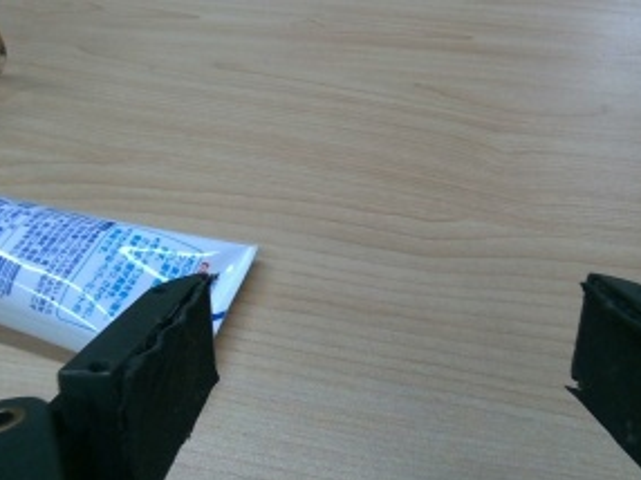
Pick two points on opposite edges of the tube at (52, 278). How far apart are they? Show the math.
Real size ≈ 4.2 cm
Endpoints: (41, 337), (66, 214)
Size in the image = √((66 − 41)² + (337 − 214)²) = 126 px
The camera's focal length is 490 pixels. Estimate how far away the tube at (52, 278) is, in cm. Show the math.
Depth = focal length × real size / size in the image = 490 × 4.2 / 126 = 16.3 cm
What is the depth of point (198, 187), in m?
0.21
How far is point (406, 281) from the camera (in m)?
0.18
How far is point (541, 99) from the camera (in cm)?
24.9
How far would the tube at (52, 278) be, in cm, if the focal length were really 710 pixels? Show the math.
Depth = focal length × real size / size in the image = 710 × 4.2 / 126 = 23.7 cm
